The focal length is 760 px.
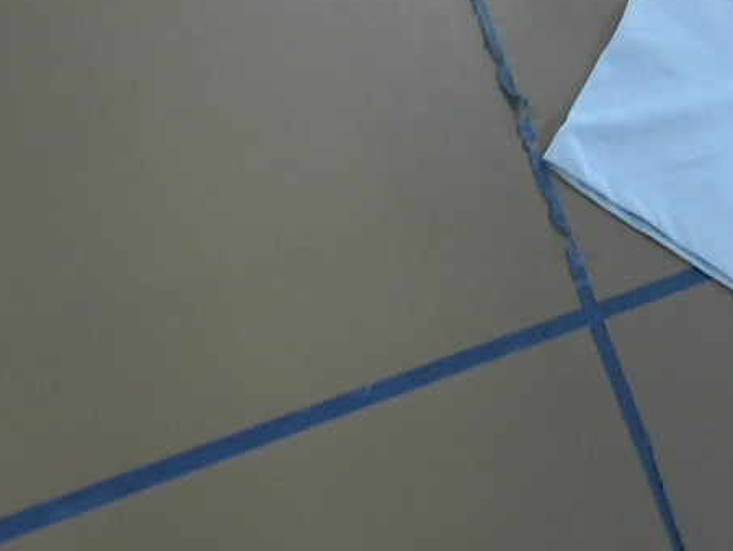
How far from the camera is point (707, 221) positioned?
1.502ft

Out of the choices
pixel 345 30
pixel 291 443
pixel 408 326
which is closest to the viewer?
pixel 291 443

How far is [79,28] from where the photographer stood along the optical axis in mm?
388

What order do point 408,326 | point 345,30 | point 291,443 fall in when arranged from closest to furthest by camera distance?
point 291,443, point 408,326, point 345,30

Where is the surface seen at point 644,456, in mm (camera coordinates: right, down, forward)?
(151, 99, 414)

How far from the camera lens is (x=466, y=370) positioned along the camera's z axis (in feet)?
1.309

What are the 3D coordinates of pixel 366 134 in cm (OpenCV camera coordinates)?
(0.0, -7.7, 41.5)

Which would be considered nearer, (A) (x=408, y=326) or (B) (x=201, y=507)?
(B) (x=201, y=507)

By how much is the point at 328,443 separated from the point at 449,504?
69 millimetres

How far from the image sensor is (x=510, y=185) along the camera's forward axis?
0.430 metres

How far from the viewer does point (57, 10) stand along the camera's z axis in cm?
38.7

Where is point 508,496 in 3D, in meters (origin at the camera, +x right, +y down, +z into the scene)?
(0.073, 0.113, 0.389)

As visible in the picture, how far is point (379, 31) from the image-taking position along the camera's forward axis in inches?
16.99

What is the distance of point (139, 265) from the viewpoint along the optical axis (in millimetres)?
369

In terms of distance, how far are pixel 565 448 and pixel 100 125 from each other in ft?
0.959

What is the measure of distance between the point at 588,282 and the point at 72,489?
0.943 ft

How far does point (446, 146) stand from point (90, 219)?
193 millimetres

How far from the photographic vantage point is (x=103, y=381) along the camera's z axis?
1.158 feet

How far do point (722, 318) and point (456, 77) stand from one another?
21.0 cm

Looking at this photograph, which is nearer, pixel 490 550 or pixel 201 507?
pixel 201 507

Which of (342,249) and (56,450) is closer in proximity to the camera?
(56,450)

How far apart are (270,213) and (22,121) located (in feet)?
0.419

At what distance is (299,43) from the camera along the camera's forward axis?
417 mm
